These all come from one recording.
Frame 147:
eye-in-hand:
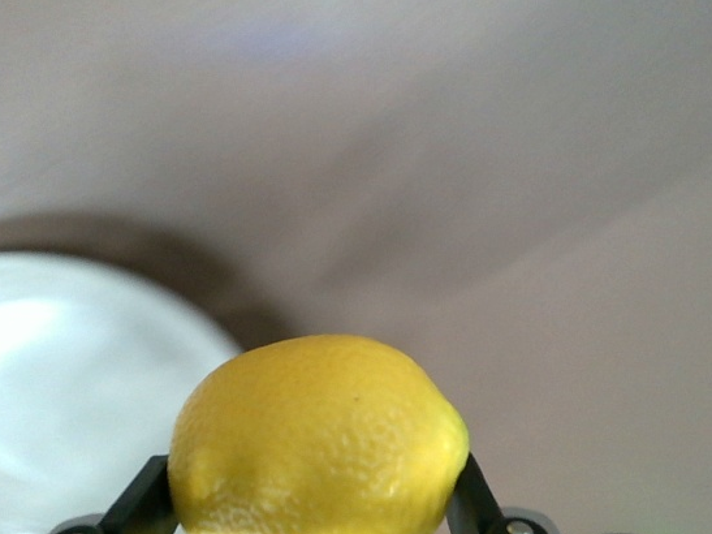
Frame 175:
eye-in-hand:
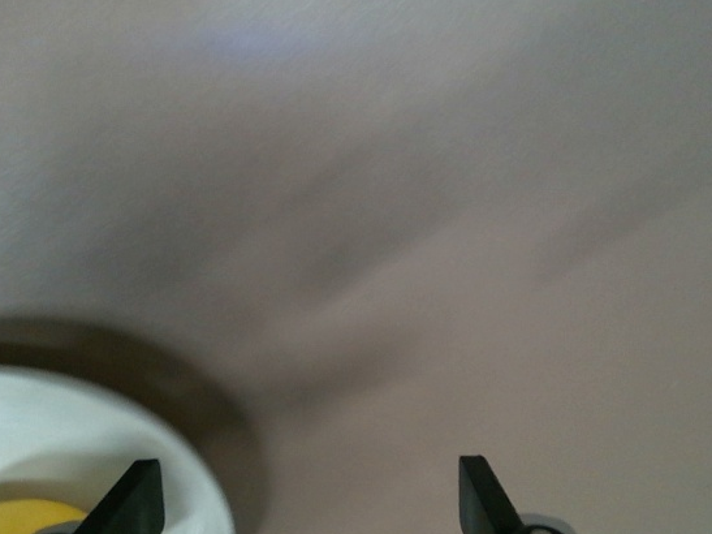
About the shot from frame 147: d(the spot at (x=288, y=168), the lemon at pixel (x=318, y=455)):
125 millimeters
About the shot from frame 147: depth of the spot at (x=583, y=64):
197 millimeters
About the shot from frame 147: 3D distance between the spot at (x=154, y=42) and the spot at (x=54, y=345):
138 millimeters
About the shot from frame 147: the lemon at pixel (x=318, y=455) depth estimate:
113 millimeters
